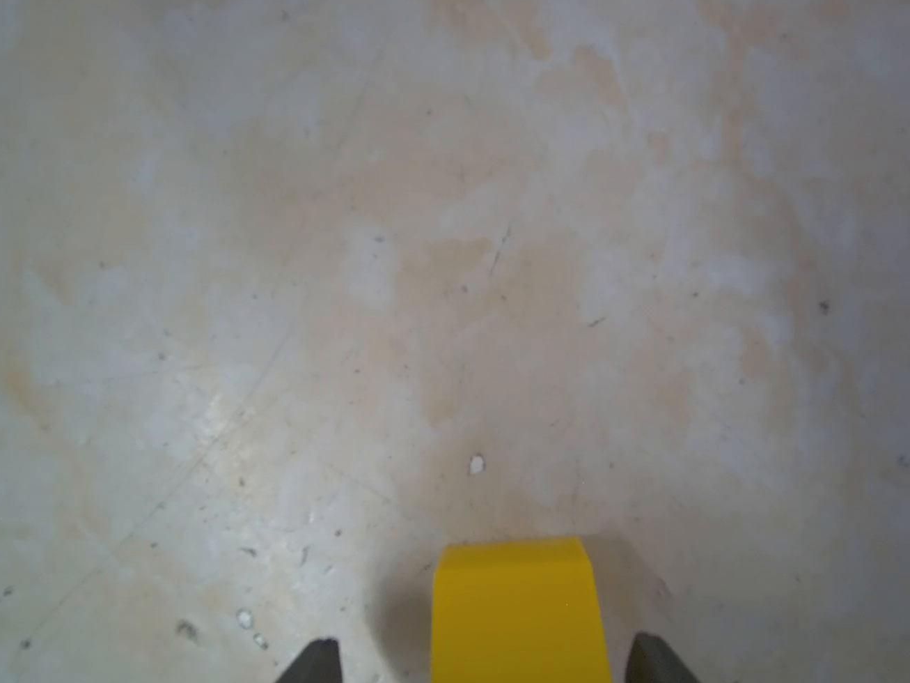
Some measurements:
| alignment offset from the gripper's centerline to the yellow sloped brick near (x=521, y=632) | right 0.5 centimetres, up 1.2 centimetres |
